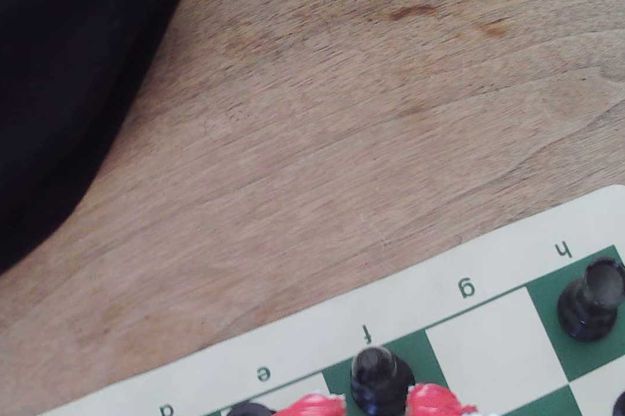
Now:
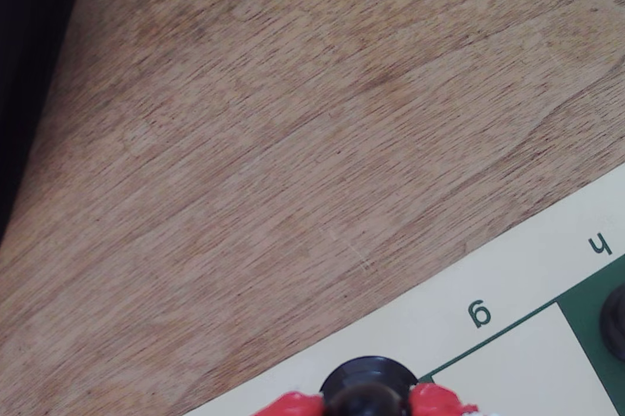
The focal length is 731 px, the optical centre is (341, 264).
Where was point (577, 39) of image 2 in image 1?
[566, 99]
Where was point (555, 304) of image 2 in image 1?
[524, 288]
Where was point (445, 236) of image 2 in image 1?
[447, 230]
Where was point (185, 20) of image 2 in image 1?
[267, 42]
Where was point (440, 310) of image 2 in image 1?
[437, 281]
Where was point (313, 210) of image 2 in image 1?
[350, 198]
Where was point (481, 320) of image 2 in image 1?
[467, 293]
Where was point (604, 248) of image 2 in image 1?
[566, 252]
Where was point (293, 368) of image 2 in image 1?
[319, 314]
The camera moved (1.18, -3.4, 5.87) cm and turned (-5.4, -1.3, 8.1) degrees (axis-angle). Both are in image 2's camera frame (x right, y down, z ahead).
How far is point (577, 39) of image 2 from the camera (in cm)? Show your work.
Match in image 1: (566, 99)
Lens distortion: too large to triangulate
Depth ≈ 19.7 cm
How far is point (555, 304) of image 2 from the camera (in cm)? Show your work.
Match in image 1: (524, 288)
Lens distortion: too large to triangulate
Depth ≈ 18.1 cm
